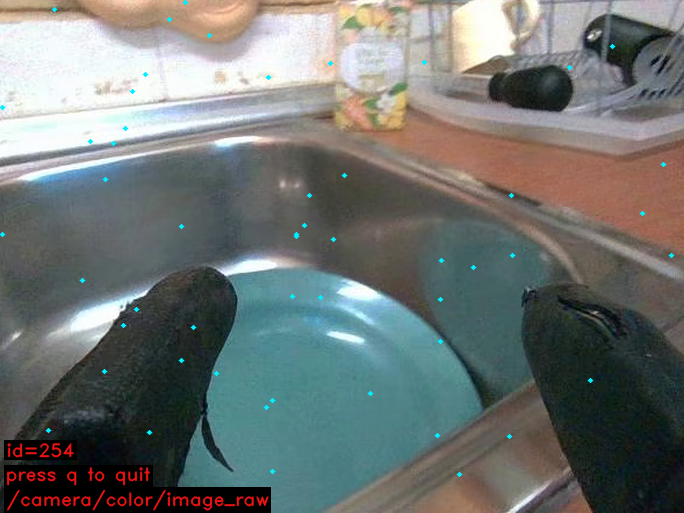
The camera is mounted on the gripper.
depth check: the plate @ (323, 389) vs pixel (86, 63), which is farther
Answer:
Pixel (86, 63)
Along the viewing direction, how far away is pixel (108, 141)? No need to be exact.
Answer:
0.43 metres
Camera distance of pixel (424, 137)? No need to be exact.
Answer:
0.47 metres
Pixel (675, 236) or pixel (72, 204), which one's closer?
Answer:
Pixel (675, 236)
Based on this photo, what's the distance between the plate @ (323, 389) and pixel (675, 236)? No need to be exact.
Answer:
0.24 metres
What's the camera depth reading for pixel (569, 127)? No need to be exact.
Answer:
0.41 metres
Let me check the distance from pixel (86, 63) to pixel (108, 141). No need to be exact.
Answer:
0.08 metres
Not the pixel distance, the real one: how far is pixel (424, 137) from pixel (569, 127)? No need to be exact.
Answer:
0.13 metres
